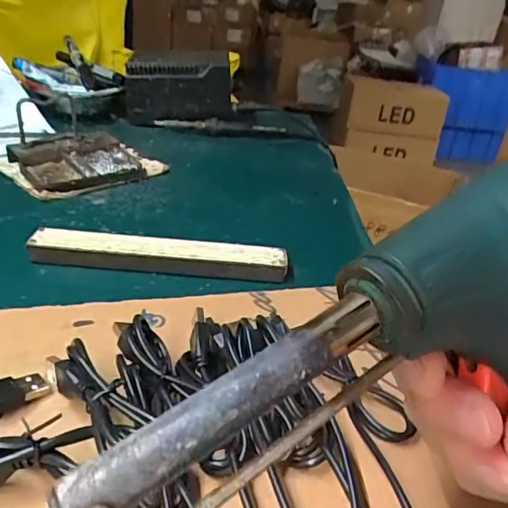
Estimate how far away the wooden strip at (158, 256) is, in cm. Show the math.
Opposite edges: (26, 243), (288, 266)
Real size ≈ 20.8 cm
Size in pixels = √((288 - 26)² + (266 - 243)²) = 263 px
Focal length ≈ 510 px
Distance = focal length · real size / size in pixels = 510 · 20.8 / 263 = 40.3 cm
